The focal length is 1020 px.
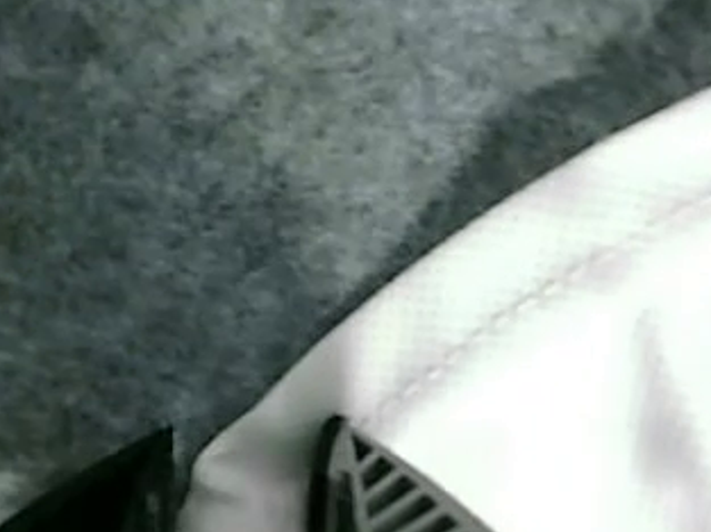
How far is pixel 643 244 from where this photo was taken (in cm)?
12.2

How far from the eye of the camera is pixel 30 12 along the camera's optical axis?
0.373 feet

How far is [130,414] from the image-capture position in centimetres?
12.1

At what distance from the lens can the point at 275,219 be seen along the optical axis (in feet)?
0.397

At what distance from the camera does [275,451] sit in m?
0.121

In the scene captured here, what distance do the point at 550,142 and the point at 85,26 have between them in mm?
56

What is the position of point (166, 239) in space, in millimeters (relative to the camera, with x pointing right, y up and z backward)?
(-22, 3, -119)

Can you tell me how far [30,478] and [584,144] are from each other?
7.7cm

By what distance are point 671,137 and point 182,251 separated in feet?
0.188

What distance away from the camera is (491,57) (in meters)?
0.124

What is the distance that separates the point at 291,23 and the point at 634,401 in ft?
0.193

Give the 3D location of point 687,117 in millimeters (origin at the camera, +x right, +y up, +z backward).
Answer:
(37, 17, -124)

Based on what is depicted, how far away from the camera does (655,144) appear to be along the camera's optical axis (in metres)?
0.123

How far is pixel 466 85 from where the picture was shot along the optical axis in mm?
123

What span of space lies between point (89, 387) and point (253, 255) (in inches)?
0.99

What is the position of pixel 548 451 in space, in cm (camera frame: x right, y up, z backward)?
(2.2, -2.2, -12.3)

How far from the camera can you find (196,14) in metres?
0.117
